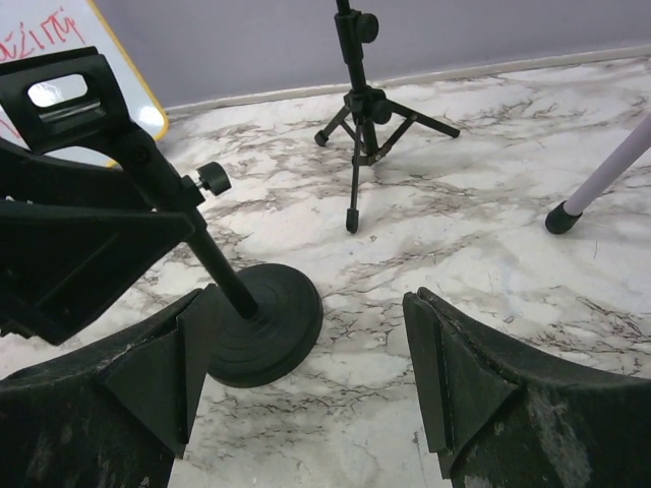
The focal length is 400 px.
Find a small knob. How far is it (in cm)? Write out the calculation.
Position in the image: (214, 178)
Edge pixels: (206, 165), (220, 192)
Span in the image = √((220 − 206)² + (192 − 165)²) = 30 px
Physical span ≈ 1.9 cm
Distance = focal length × physical span ÷ span in the image = 400 × 1.9 ÷ 30 = 25.3 cm
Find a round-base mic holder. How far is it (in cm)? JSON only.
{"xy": [260, 348], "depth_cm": 30.5}
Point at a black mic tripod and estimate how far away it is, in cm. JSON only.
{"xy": [369, 106], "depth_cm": 37.5}
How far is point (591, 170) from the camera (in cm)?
35.6
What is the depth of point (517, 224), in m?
0.34
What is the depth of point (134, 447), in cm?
8.7
